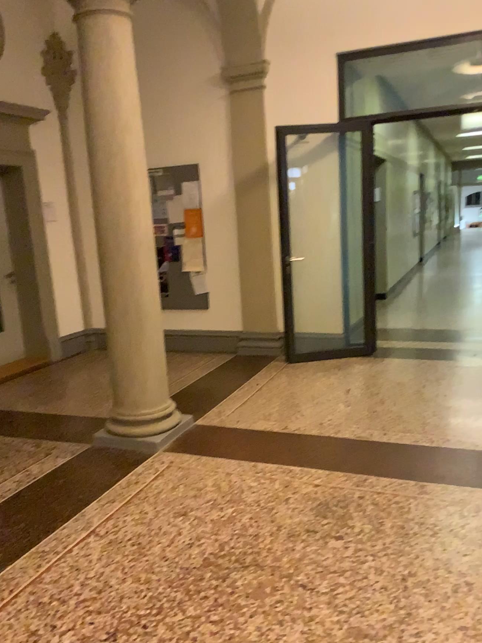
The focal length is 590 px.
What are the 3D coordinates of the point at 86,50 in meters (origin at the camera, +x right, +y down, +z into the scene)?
(-0.97, -1.70, 3.72)

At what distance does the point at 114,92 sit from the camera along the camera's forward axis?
370cm

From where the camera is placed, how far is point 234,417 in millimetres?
4425

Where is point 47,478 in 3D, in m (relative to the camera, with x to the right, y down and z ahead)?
(-1.18, 0.96, 3.58)

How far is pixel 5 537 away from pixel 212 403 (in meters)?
2.12

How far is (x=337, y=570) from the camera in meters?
2.49

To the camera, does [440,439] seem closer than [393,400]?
Yes

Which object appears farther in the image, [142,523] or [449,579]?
[142,523]

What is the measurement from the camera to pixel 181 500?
319cm

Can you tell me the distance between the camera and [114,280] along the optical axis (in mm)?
3896

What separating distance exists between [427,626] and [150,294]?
2589 millimetres

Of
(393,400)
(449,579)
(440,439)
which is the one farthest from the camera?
(393,400)

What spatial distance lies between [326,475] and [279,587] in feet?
3.60

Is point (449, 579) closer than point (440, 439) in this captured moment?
Yes

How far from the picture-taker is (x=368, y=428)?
4.12 m

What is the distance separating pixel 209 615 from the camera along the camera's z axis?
7.39 feet

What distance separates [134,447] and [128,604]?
163 cm

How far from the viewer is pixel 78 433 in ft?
14.3

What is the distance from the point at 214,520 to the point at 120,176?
217 cm

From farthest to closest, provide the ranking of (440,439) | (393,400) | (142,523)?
(393,400) > (440,439) > (142,523)

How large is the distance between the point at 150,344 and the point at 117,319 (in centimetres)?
29

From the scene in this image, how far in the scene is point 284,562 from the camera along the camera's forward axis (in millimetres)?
2573

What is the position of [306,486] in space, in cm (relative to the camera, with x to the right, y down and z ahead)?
(37, 92, 330)
